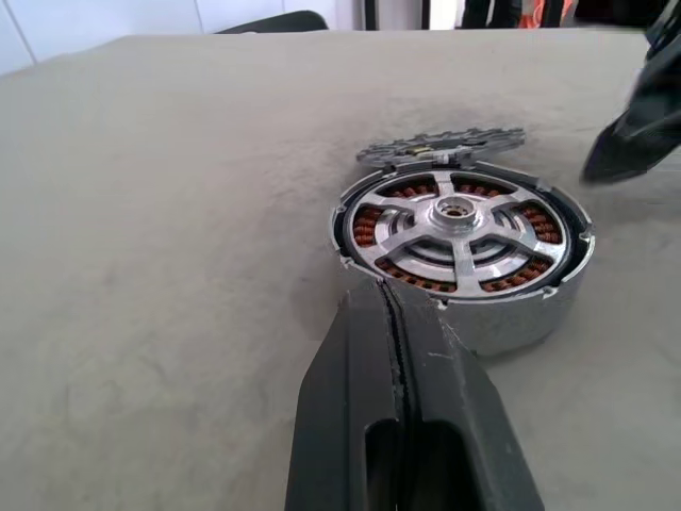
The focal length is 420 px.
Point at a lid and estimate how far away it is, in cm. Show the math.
Position in the image: (388, 153)
Edges: (356, 155), (524, 140)
Apparent span = √((524 − 356)² + (155 − 140)²) = 169 px
True span ≈ 9.3 cm
Depth = focal length × true span / apparent span = 420 × 9.3 / 169 = 23.1 cm
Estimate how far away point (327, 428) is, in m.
0.059
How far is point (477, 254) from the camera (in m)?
0.137
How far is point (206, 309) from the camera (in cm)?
15.4
